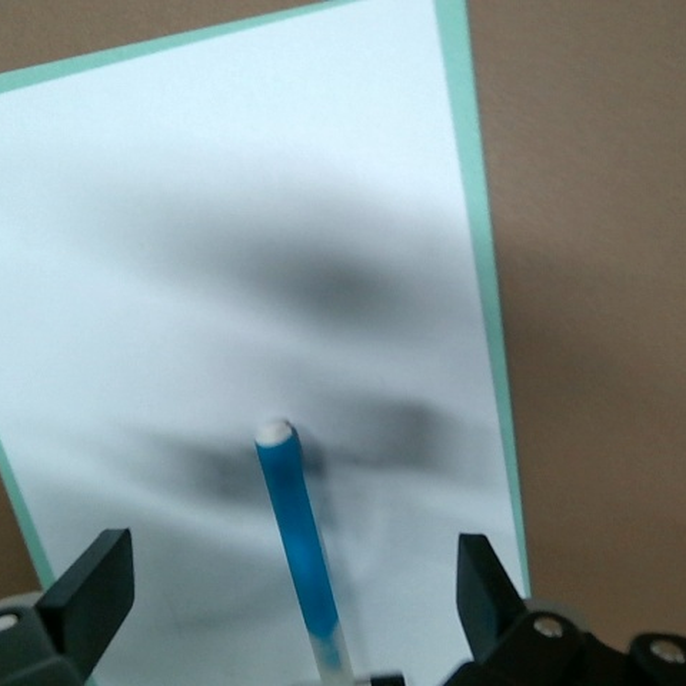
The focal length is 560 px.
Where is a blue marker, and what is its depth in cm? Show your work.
Position in the image: (297, 550)
Edge pixels: (288, 559), (323, 551)
Size in pixels = √((323 − 288)² + (559 − 551)²) = 36 px
Real size ≈ 1.5 cm
Distance = focal length × real size ÷ size in pixels = 560 × 1.5 ÷ 36 = 23.3 cm
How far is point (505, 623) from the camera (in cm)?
11.3
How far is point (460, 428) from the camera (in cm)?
22.9
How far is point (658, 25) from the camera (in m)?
0.191
